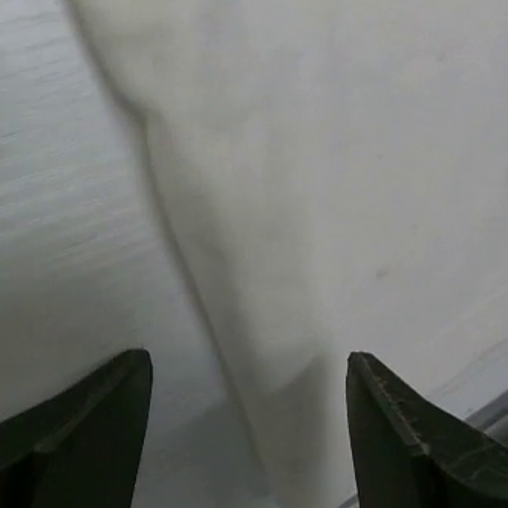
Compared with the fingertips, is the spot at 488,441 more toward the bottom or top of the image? bottom
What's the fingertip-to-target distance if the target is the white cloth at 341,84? 3.0 in
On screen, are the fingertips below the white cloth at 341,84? yes
